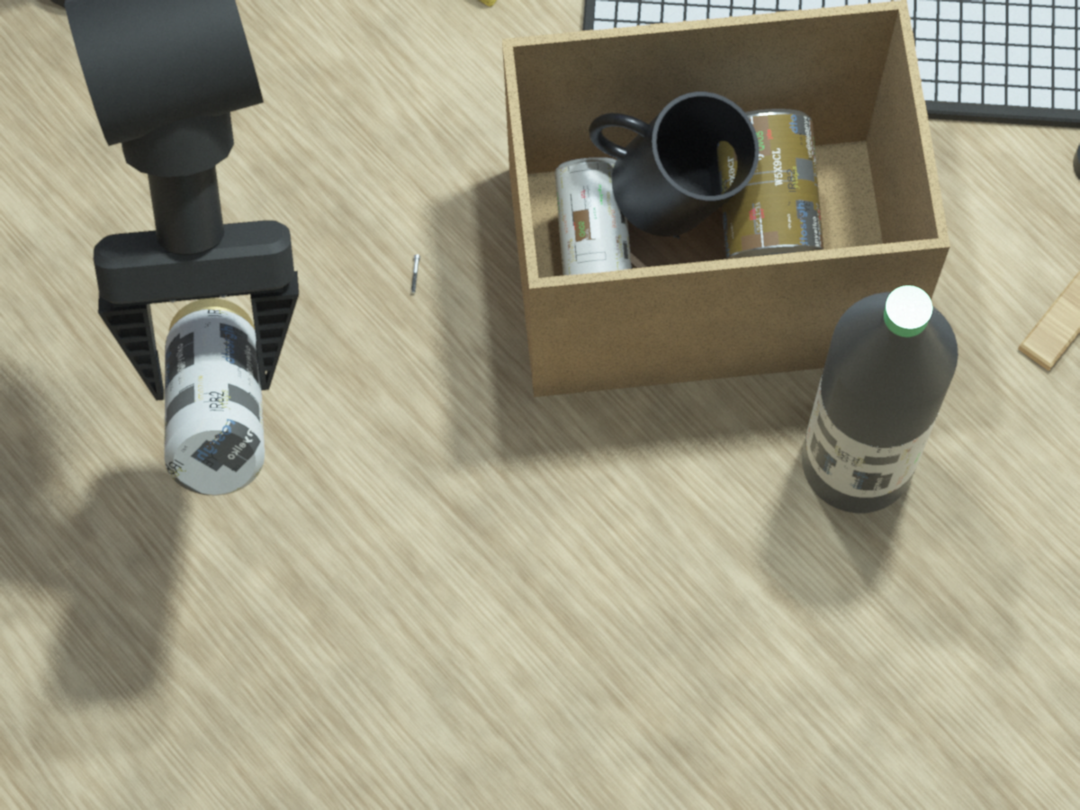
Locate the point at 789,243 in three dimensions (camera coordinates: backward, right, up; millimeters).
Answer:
(-1836, 186, 120)

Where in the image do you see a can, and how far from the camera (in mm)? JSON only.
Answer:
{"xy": [774, 190], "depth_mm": 1841}

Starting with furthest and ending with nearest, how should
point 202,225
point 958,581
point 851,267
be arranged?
point 958,581
point 851,267
point 202,225

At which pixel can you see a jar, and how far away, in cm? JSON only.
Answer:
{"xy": [212, 399], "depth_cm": 166.0}

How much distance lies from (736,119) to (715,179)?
8.4 centimetres

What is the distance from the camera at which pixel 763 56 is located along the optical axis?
186.2cm

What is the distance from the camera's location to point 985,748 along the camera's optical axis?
1.846 meters

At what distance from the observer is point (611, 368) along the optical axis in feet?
6.252

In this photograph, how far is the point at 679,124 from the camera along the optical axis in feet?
6.171

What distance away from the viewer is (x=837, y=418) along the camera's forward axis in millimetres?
1757

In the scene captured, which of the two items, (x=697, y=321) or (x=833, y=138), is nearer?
(x=697, y=321)

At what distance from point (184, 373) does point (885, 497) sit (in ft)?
1.805

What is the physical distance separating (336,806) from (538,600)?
219mm

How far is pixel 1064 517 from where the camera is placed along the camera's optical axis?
1.908 meters

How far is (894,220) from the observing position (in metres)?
1.924

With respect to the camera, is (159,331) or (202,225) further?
(159,331)

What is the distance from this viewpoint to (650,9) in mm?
2047

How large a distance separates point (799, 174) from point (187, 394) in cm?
49.7

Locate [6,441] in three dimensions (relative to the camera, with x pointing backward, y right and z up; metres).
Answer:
(-1.940, -0.420, -0.029)
